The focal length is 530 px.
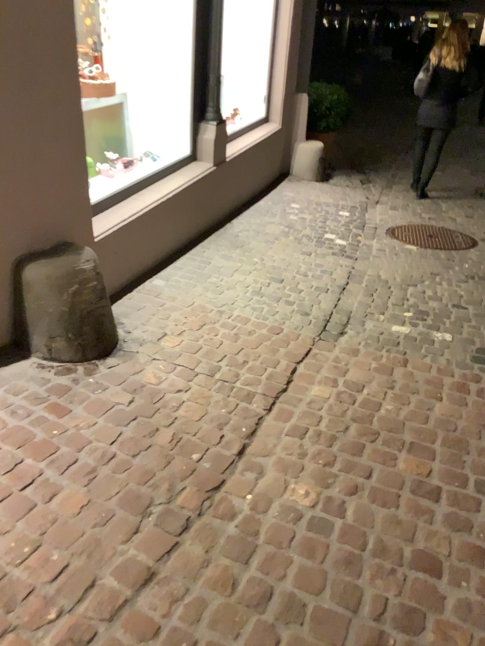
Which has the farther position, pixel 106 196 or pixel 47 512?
pixel 106 196

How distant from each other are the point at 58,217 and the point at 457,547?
6.52ft

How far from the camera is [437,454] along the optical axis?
197cm

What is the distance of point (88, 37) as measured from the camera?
3502 mm

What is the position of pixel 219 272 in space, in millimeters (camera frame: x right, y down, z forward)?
(-141, -283, 3465)

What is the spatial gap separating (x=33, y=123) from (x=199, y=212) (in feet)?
6.62

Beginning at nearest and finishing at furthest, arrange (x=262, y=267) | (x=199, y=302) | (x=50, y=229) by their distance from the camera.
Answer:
(x=50, y=229) < (x=199, y=302) < (x=262, y=267)

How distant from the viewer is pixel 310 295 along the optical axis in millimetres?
3266

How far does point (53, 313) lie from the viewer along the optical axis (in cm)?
223

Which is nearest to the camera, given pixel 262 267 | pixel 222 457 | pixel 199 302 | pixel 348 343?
pixel 222 457

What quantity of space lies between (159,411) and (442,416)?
3.78 feet

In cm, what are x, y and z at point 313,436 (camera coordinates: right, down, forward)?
(27, 46, 204)

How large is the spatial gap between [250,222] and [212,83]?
3.69 feet

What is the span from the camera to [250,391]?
2.29 metres

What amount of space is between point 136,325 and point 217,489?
1162 millimetres

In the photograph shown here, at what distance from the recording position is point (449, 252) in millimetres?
4195

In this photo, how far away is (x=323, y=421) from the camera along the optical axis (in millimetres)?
2135

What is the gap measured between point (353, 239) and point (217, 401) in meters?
2.55

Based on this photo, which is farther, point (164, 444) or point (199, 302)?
point (199, 302)

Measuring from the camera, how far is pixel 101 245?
2.77 metres

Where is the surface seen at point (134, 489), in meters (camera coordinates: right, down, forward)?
(-0.35, 0.56, 1.71)

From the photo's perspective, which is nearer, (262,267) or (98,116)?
(262,267)

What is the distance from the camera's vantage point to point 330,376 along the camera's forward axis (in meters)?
2.45
